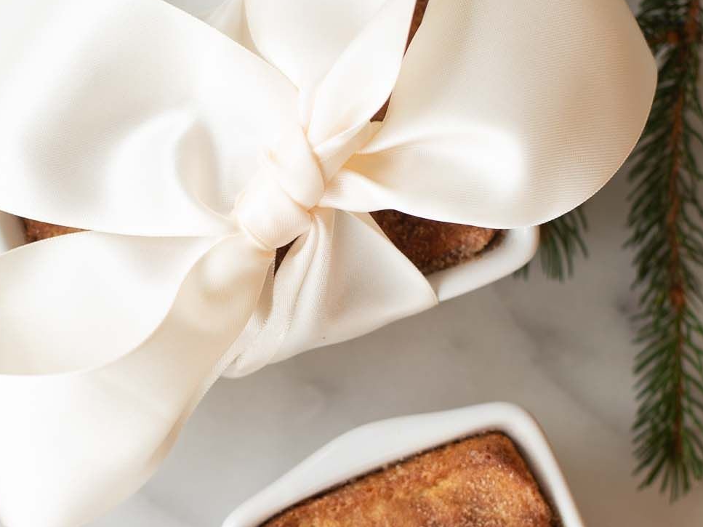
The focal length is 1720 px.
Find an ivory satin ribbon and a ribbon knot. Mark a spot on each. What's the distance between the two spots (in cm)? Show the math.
Ivory satin ribbon: pixel (233, 134), depth ≈ 40.7 cm
Ribbon knot: pixel (281, 193), depth ≈ 39.8 cm
Gap across the image ≈ 1.9 cm
Depth gap = 40.7 − 39.8 = 0.9 cm
Total distance = √(gap across the image² + depth gap²) = √(1.9² + 0.9²) = 2.1 cm
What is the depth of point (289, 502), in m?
0.44
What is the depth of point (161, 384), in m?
0.41
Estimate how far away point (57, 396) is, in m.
0.40
